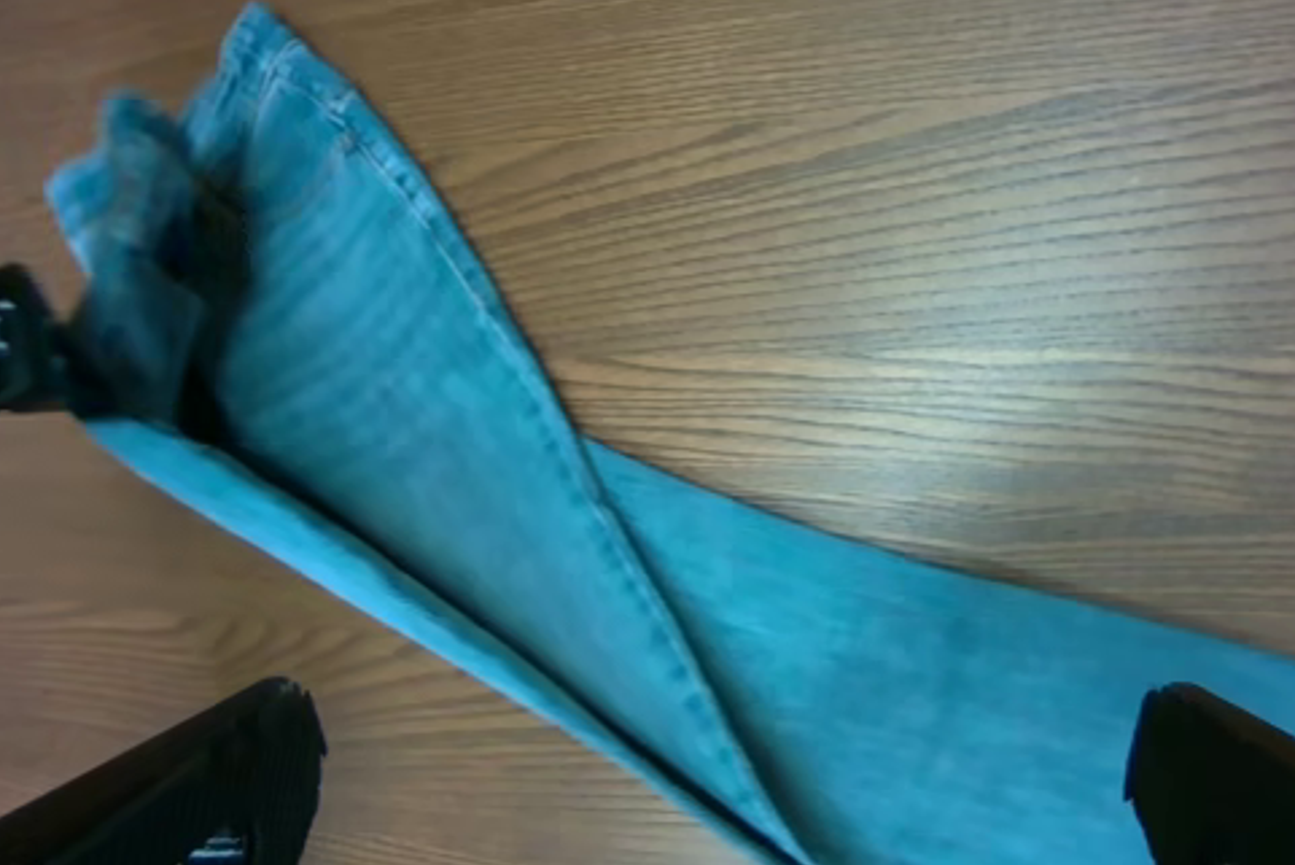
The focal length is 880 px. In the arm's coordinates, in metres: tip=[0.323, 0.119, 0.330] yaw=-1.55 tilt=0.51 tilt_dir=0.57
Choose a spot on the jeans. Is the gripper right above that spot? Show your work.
Jeans: at (873, 704)
Spot straight below the gripper: (926, 485)
Error right in the image ≈ -0.024 m
Error up in the image ≈ -0.108 m
Image right, in the arm's axes = (cos(yaw), sin(yaw)) = (cos(-1.55), sin(-1.55)) = (0.021, -1.000)
Image up, in the arm's axes = (-sin(yaw), cos(yaw)) = (1.000, 0.021)
Move = error right * image right + error up * image up = -0.024 * (0.021, -1.000) + (-0.108) * (1.000, 0.021) = (-0.109, 0.022) m
Target = tip + move = (0.323, 0.119) + (-0.109, 0.022) = (0.214, 0.141) m
Distance to move = sqrt((-0.109)^2 + 0.022^2) = 0.111 m
Lined up (within 0.02 m)? 0.111 >= 0.02, so no
